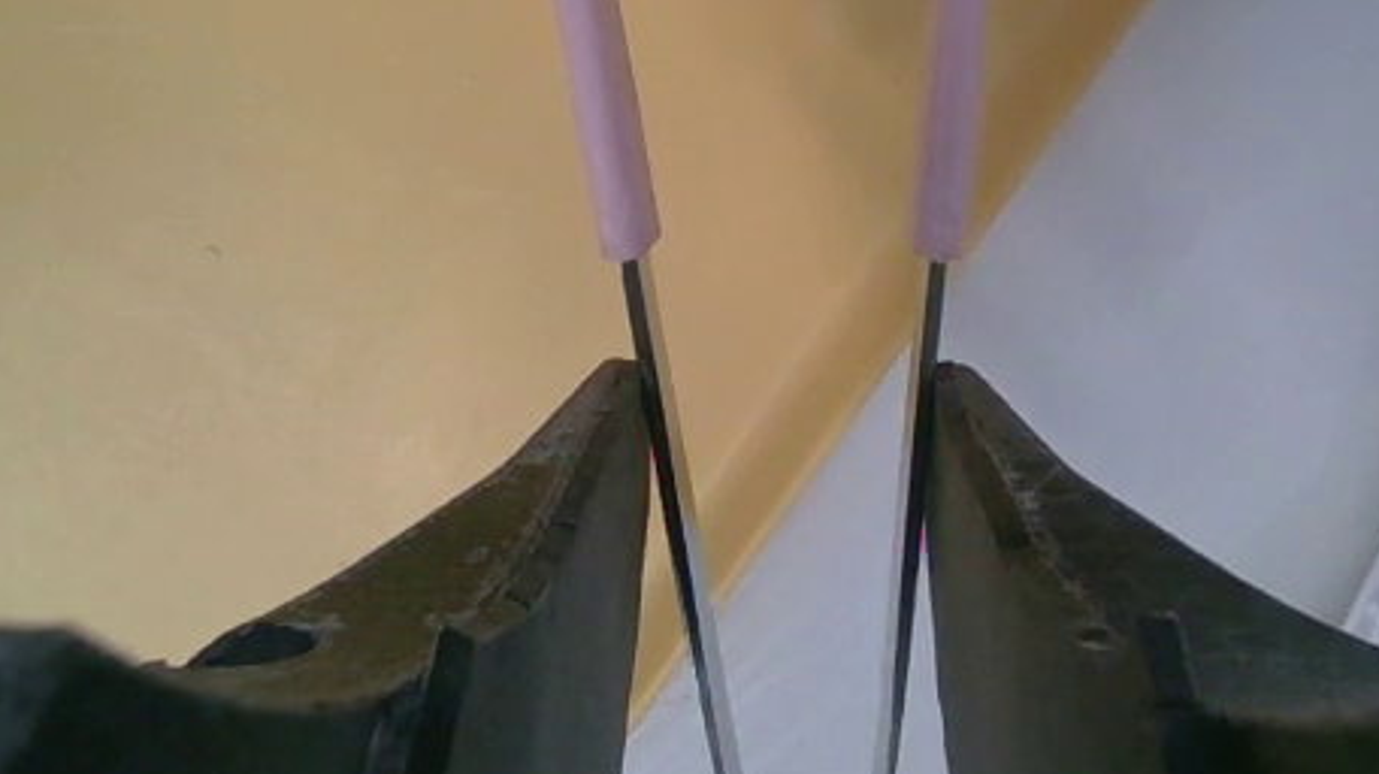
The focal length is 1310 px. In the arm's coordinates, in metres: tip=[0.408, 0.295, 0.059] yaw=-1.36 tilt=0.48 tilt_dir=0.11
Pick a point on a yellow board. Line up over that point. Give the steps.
Yellow board: at (58, 276)
Where the gripper would land: (774, 227)
Gap right in the picture ≈ -0.104 m
Gap up in the picture ≈ -0.005 m
Picture right, in the arm's axes = (cos(yaw), sin(yaw)) = (cos(-1.36), sin(-1.36)) = (0.209, -0.978)
Picture up, in the arm's axes = (-sin(yaw), cos(yaw)) = (0.978, 0.209)
Move = gap right · picture right + gap up · picture up = -0.104 · (0.209, -0.978) + (-0.005) · (0.978, 0.209) = (-0.027, 0.101) m
New position = tip + move = (0.408, 0.295) + (-0.027, 0.101) = (0.381, 0.396) m
Distance to move = √((-0.027)² + 0.101²) = 0.105 m
Lined up already (within 0.02 m)? 0.105 ≥ 0.02, so no
